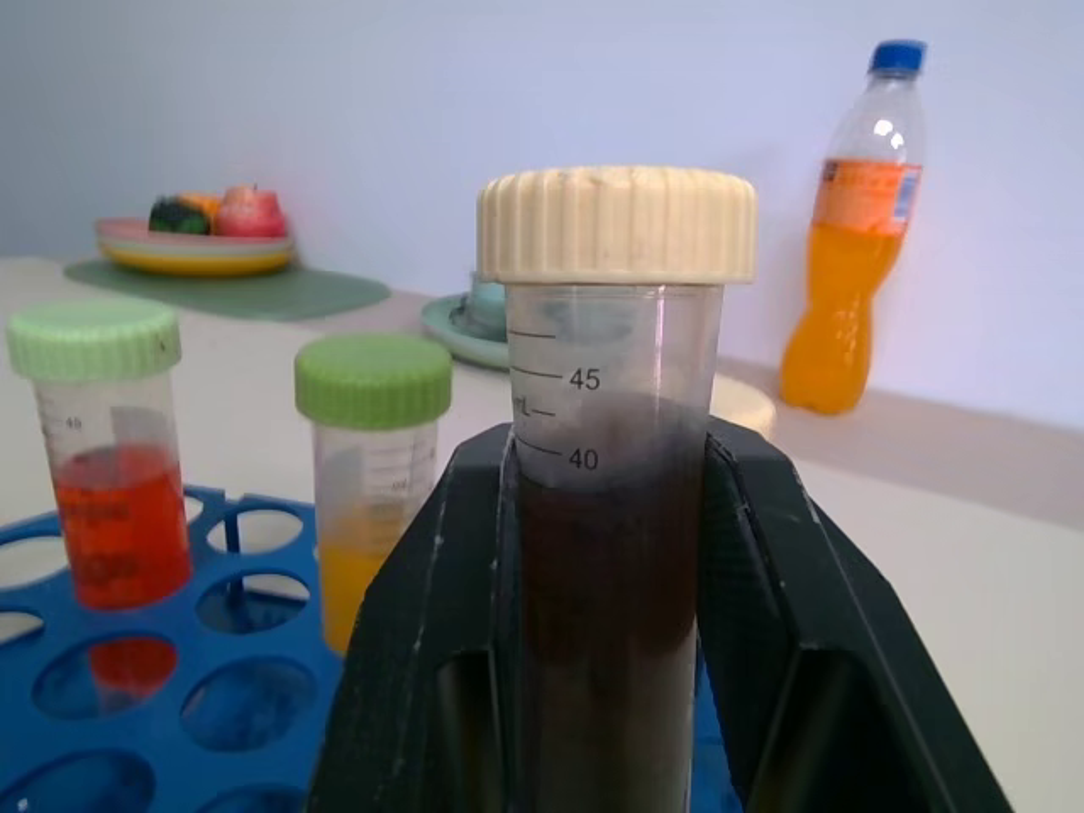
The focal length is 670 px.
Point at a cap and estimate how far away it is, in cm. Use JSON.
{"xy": [585, 224], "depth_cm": 7.2}
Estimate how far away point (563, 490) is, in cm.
8.2
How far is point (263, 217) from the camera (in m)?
0.746
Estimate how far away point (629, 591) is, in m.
0.083
